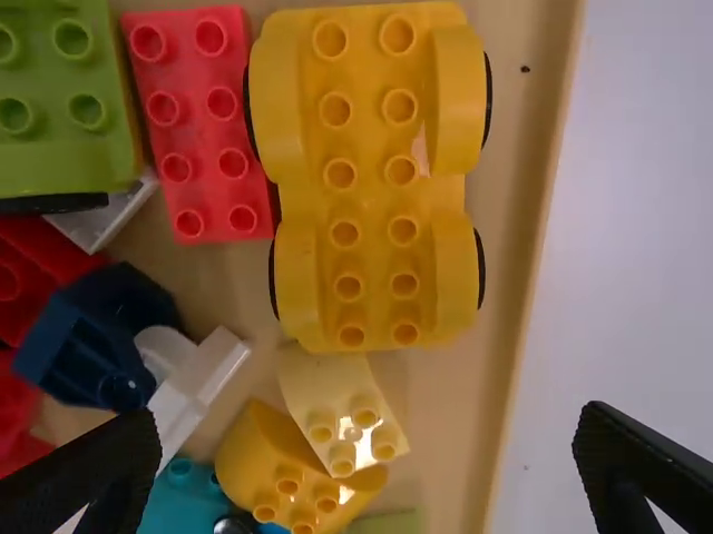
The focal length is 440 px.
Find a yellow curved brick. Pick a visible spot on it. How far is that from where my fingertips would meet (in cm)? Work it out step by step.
Where the fingertips would meet: pixel (368, 428), depth ~ 9.5 cm
Yellow curved brick: pixel (271, 473), depth ~ 15.7 cm
Ahead = object depth - fingertip depth = 15.7 - 9.5 = 6.2 cm
Right of the fingertips ~ -3.5 cm
Down from the fingertips ~ 3.9 cm
Total distance = sqrt(ahead**2 + right**2 + down**2) = sqrt(6.2**2 + (-3.5)**2 + 3.9**2) = 8.1 cm
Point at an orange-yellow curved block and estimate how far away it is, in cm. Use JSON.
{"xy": [370, 94], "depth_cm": 11.0}
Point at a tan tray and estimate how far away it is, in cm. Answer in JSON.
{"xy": [459, 386], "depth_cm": 16.8}
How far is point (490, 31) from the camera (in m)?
0.123
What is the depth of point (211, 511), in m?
0.163
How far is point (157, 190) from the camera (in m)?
0.140
